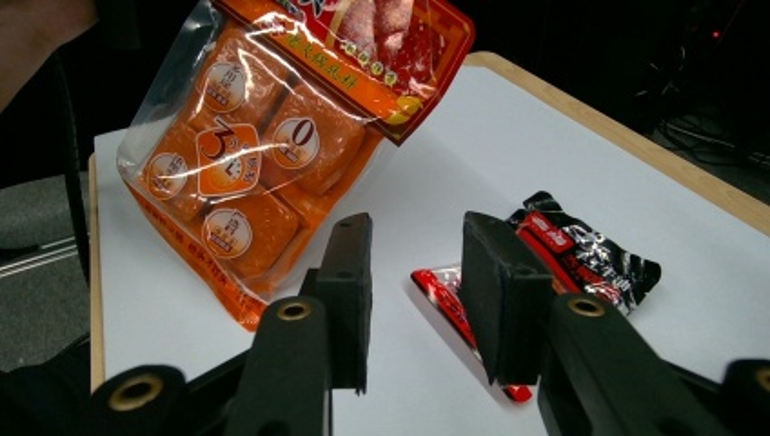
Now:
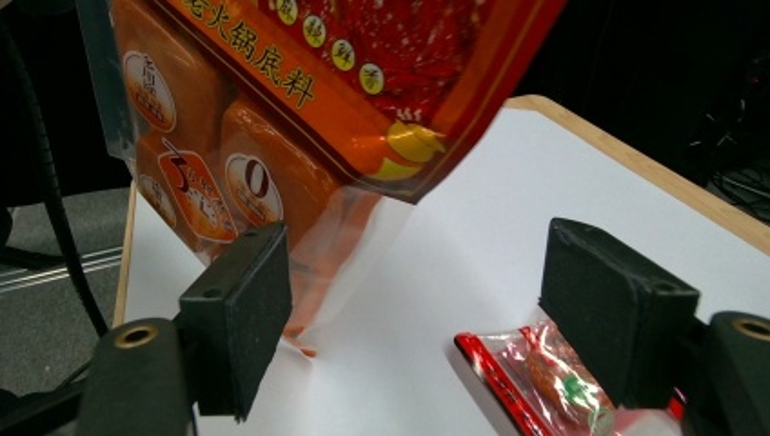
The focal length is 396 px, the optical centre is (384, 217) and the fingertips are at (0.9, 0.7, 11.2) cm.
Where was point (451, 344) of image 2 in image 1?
[408, 279]
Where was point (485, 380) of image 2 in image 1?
[438, 306]
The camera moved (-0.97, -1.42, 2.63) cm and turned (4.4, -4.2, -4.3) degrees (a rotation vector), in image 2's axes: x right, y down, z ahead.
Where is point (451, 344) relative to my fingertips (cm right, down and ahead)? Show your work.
In image 1: (408, 279)
Lens distortion: small
Without the rotation = (408, 279) rotated by (-4.4, 4.2, 4.3) degrees = (432, 314)
Disparity in y = 314 - 344 = -30 px
Pixels from centre = 314 - 217 = 97 px
Depth = (focal length * move down - pixels from centre * move ahead) / disparity = (396 * (-1.42) - 97 * 2.63) / (-30) = (-562.32 - 255.11) / (-30) = -817.43 / (-30) = 27.2 cm
Right of the camera = (x - centre x) * depth / focal length = (451 - 384) * 27.2 / 396 = 4.6 cm
Down from the camera = (y - centre y) * depth / focal length = (344 - 217) * 27.2 / 396 = 8.7 cm
From the fingertips = (right, down, depth) - fingertips = (4.6, 8.7, 27.2) - (0.9, 0.7, 11.2) = (3.7, 8.0, 16.0) cm
Would the fingertips close on that exact spot? no
